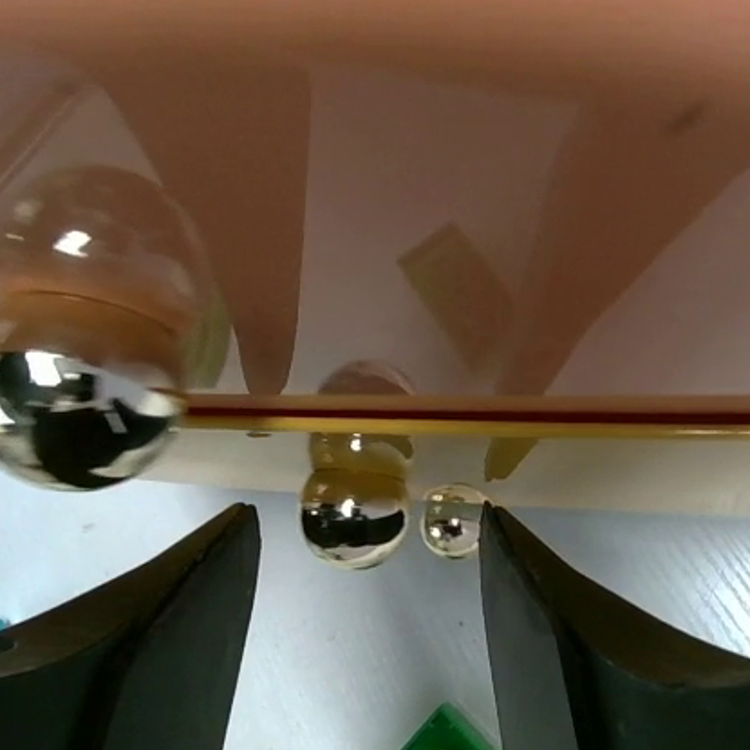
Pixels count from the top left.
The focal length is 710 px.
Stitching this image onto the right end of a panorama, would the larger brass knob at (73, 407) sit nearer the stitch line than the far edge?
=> Yes.
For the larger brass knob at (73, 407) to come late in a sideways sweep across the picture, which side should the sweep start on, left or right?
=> Right.
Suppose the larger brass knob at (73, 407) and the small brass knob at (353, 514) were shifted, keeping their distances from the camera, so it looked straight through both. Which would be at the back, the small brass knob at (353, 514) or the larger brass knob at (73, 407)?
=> The small brass knob.
